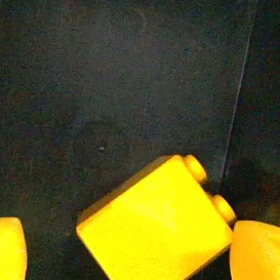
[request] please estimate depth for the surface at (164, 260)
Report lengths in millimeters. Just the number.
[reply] 125
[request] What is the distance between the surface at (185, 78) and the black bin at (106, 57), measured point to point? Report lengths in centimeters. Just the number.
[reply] 3.2
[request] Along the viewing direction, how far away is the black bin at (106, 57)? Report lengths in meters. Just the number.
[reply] 0.152
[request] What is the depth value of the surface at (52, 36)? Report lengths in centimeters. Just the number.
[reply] 14.9
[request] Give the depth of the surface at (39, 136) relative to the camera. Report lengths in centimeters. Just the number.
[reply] 14.9
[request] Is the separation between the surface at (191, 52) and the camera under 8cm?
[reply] no
